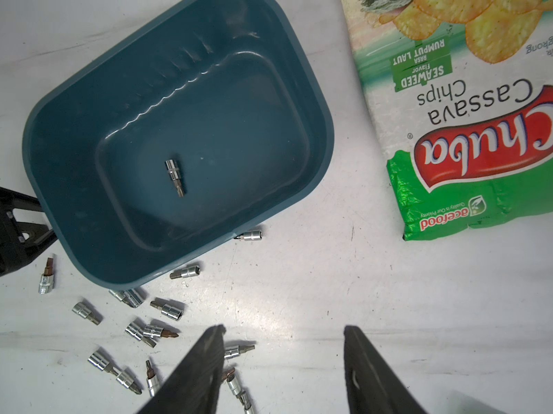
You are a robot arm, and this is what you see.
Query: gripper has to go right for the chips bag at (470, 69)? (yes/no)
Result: yes
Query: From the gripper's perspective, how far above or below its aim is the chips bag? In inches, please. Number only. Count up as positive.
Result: 3.8
